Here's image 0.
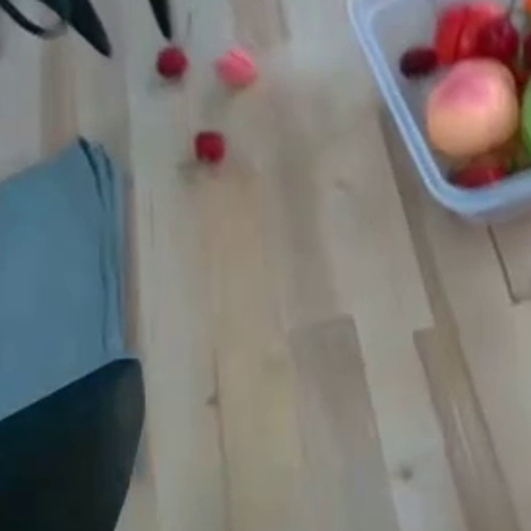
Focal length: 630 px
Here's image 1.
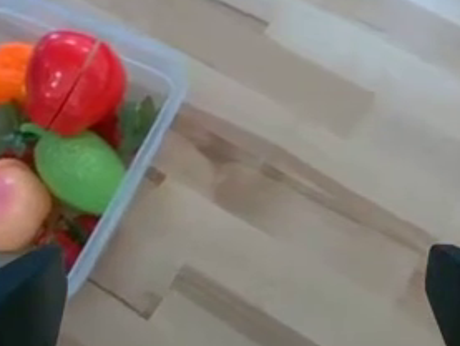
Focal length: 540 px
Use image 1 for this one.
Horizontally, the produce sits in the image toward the left.
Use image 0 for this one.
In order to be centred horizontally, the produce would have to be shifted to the left.
